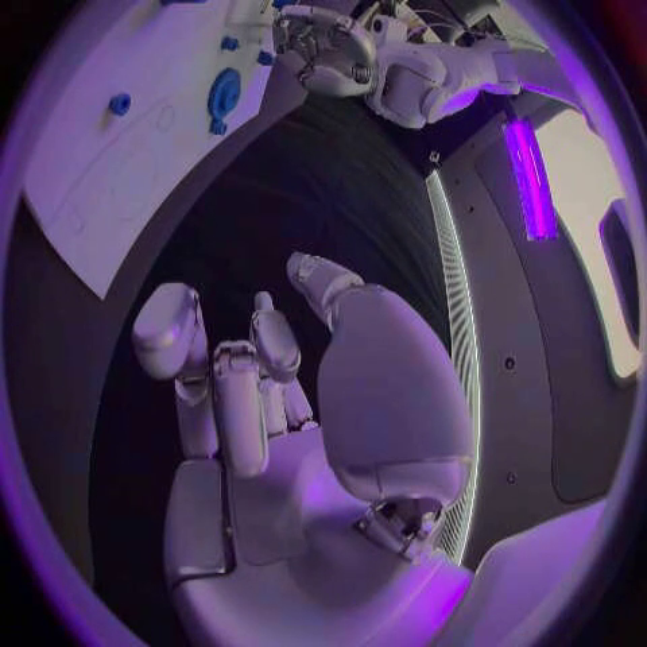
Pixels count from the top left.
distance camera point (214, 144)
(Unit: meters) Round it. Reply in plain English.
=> From the lens, point (214, 144) is about 0.21 metres away.
